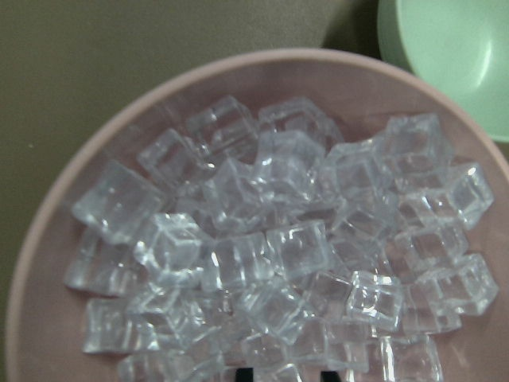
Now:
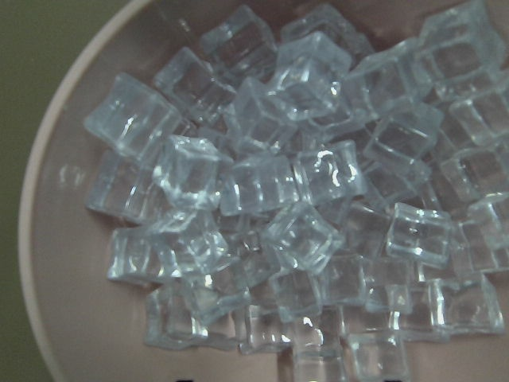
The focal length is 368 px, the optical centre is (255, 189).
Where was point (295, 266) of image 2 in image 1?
[266, 331]
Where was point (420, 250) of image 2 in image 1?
[375, 311]
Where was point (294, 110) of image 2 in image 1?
[271, 193]
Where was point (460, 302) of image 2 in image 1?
[407, 358]
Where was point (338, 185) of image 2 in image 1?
[307, 257]
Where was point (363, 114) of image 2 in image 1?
[332, 197]
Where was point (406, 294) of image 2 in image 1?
[361, 349]
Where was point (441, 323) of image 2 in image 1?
[391, 378]
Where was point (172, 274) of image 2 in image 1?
[150, 345]
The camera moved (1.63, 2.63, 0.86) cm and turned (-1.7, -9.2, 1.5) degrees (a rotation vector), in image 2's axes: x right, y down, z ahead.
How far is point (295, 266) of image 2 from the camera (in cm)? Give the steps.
Same point in image 1: (266, 331)
Lens distortion: small
Without the rotation = (266, 331) rotated by (1.7, 9.2, -1.5) degrees = (329, 320)
Parallax in y = 320 - 266 = 54 px
Pixels from centre = 320 - 189 = 131 px
Depth = (focal length × move down - pixels from centre × move ahead) / parallax = (368 × 2.63 - 131 × 0.86) / 54 = (967.84 - 112.66) / 54 = 855.18 / 54 = 15.8 cm
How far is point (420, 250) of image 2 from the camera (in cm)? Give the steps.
Same point in image 1: (375, 311)
Lens distortion: small
Without the rotation = (375, 311) rotated by (1.7, 9.2, -1.5) degrees = (446, 303)
Parallax in y = 303 - 250 = 53 px
Pixels from centre = 303 - 189 = 114 px
Depth = (focal length × move down - pixels from centre × move ahead) / parallax = (368 × 2.63 - 114 × 0.86) / 53 = (967.84 - 98.04) / 53 = 869.8 / 53 = 16.4 cm
